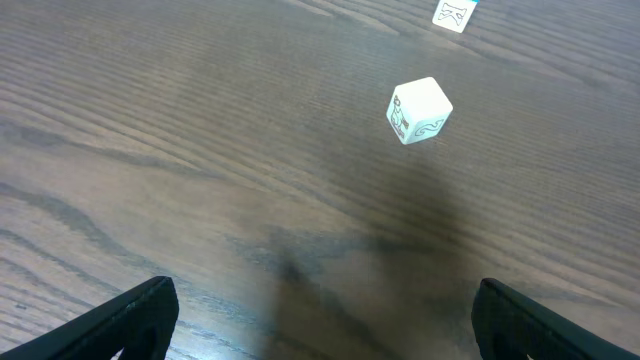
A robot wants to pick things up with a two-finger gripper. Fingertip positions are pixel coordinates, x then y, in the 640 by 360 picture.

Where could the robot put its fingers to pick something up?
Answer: [[363, 101], [464, 138]]

